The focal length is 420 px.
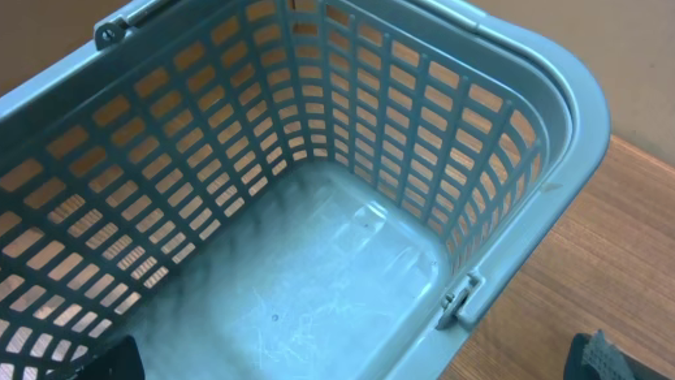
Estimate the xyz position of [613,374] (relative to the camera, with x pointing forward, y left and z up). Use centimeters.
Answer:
(7.4, -5.2, -3.4)

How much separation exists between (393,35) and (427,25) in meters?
0.035

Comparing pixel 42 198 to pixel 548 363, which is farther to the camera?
pixel 548 363

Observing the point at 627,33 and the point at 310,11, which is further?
the point at 627,33

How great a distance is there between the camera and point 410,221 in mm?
474

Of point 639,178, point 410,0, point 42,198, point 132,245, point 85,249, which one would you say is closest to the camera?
point 410,0

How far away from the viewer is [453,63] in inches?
11.45

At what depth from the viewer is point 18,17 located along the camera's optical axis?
50.0 cm

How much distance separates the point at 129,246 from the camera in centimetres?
39.7

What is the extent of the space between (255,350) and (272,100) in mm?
252

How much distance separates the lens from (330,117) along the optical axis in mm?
457

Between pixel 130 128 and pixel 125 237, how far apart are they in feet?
0.406

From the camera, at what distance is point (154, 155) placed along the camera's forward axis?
1.208ft

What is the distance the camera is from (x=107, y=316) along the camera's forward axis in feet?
1.385

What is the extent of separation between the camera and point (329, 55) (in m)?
0.388

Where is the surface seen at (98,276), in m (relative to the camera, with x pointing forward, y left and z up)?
(0.391, 0.219, -0.079)

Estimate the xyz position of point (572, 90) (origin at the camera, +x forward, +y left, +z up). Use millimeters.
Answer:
(228, -130, 55)

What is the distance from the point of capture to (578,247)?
47.1cm

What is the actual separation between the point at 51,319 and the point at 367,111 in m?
0.347

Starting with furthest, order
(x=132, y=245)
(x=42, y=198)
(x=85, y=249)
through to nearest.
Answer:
(x=132, y=245) → (x=85, y=249) → (x=42, y=198)

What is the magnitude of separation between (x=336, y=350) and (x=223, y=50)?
0.981 ft

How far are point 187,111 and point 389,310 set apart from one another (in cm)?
27.3

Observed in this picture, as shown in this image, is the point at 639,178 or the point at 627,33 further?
the point at 639,178
